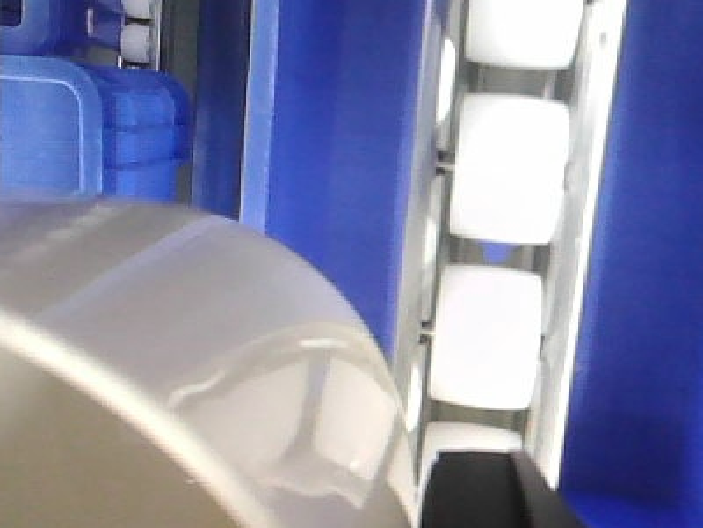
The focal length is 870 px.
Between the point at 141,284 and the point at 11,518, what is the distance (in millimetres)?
79

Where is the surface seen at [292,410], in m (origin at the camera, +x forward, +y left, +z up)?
(0.090, 0.006, -0.015)

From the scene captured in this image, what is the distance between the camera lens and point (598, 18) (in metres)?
0.173

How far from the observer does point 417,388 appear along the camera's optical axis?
187mm

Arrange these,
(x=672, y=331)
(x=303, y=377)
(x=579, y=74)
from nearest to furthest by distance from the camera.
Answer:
(x=303, y=377) → (x=579, y=74) → (x=672, y=331)

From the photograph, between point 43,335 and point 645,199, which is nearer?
point 43,335

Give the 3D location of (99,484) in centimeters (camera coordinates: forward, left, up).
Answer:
(14.7, 4.2, -3.7)

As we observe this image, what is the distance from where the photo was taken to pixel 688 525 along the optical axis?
0.598 m

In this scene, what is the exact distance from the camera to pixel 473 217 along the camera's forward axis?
17.9cm

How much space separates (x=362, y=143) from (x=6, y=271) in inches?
23.63

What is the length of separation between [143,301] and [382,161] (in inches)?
23.50

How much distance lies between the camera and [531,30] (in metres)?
0.173

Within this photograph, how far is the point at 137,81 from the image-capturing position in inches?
24.52

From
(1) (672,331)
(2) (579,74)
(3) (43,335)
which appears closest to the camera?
(3) (43,335)

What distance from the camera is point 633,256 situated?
25.73 inches

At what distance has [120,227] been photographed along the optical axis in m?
0.106

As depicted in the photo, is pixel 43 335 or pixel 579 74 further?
pixel 579 74

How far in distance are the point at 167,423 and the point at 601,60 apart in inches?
5.27

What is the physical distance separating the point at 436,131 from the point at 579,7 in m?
0.037

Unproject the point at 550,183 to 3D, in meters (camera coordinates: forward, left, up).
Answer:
(0.175, -0.041, 0.016)

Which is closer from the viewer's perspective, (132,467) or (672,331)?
(132,467)

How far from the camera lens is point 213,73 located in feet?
2.353

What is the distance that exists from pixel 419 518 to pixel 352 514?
22mm
